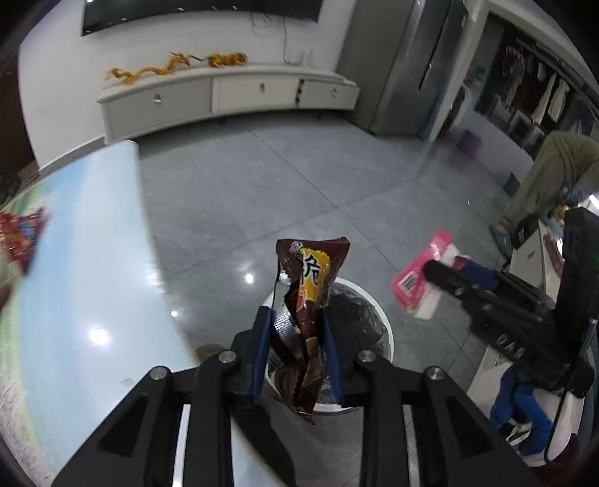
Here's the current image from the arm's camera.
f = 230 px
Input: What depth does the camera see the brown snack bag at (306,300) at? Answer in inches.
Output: 4.1
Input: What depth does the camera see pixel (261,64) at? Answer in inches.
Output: 48.0
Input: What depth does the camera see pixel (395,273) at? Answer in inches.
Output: 32.2
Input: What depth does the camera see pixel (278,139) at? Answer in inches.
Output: 51.2
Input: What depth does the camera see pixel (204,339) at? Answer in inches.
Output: 21.2
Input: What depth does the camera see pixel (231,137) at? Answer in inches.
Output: 48.2
